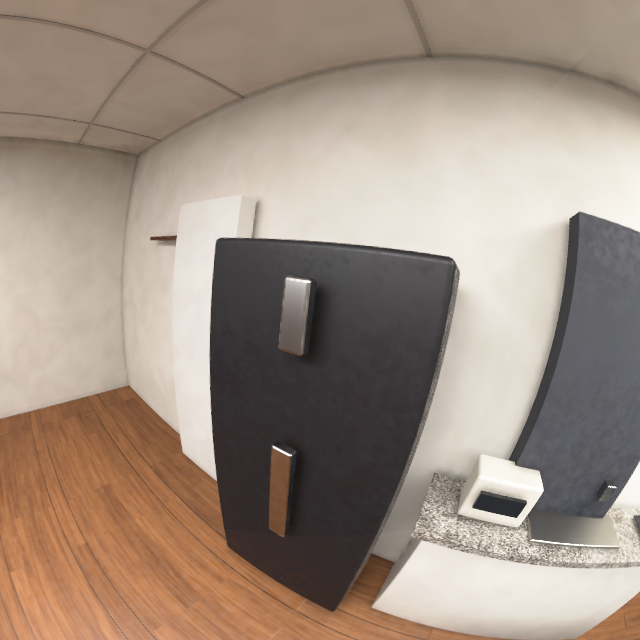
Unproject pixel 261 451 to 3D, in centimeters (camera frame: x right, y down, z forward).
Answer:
(-21.6, 48.6, 92.4)

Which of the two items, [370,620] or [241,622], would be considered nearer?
[241,622]

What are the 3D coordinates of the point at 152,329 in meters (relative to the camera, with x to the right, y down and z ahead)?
(-1.638, 0.093, 2.352)

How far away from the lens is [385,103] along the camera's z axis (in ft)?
3.389

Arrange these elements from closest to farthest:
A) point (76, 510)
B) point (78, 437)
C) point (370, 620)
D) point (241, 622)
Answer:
point (241, 622) < point (370, 620) < point (76, 510) < point (78, 437)

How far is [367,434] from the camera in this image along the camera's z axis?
2.282 ft

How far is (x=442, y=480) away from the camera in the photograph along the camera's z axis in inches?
41.23

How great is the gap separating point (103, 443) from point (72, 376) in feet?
3.544

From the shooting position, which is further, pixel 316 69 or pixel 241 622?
pixel 316 69

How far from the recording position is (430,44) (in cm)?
76.3

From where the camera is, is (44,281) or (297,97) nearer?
(297,97)

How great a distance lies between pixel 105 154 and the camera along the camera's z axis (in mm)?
2039

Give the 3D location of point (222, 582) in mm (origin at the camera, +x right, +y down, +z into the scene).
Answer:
(-568, 1529, 1010)

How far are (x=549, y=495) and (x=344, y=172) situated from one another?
177.1cm

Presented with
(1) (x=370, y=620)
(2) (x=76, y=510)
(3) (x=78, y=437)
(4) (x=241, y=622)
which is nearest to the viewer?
(4) (x=241, y=622)

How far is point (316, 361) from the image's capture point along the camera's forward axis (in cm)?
75.2

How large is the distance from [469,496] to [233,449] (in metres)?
0.967

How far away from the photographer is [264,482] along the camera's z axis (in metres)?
0.948

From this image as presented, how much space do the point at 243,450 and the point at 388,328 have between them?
30.02 inches

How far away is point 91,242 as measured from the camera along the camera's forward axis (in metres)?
2.247

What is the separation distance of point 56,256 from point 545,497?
13.766 feet

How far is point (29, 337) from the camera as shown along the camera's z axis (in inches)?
68.83

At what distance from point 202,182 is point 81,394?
9.423ft
